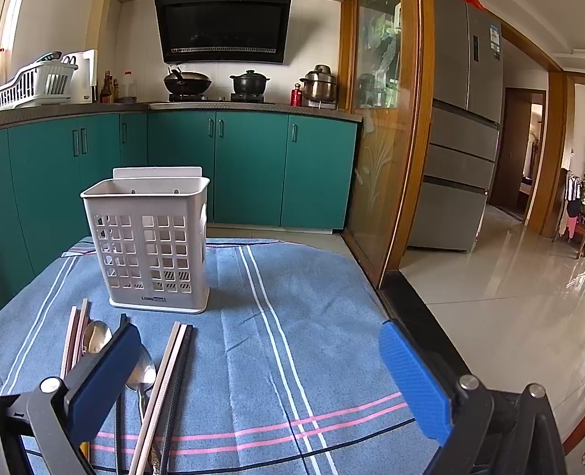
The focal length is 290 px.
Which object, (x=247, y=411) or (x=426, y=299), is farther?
(x=426, y=299)

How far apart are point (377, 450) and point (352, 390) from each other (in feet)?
0.244

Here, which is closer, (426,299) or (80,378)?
(80,378)

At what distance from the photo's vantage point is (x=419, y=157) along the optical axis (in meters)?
1.189

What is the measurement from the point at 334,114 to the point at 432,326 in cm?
126.5

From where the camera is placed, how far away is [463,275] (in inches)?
63.18

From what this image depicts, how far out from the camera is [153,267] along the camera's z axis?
305mm

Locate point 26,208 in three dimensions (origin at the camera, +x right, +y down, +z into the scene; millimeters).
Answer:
(-756, -89, 547)

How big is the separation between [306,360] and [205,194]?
0.713ft

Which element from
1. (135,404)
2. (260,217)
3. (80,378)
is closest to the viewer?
(80,378)

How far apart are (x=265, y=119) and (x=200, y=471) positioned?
5.392 ft

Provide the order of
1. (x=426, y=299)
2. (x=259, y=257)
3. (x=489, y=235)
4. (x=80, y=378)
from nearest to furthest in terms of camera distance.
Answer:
(x=80, y=378) → (x=259, y=257) → (x=426, y=299) → (x=489, y=235)

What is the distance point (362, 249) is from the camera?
5.270 ft

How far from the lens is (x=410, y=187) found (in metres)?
1.244

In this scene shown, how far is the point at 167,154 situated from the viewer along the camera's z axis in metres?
1.546

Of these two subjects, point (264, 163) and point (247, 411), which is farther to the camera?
point (264, 163)

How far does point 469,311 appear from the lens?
1.262 meters

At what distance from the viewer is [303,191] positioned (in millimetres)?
1767

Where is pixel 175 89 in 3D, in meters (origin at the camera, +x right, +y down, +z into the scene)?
(-0.725, -0.965, 1.540)

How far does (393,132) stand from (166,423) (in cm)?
138.4

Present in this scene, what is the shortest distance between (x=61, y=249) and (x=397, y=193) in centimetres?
136.9

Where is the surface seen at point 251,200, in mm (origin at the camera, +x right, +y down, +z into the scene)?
(-252, -233, 1745)

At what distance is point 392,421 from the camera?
222 mm
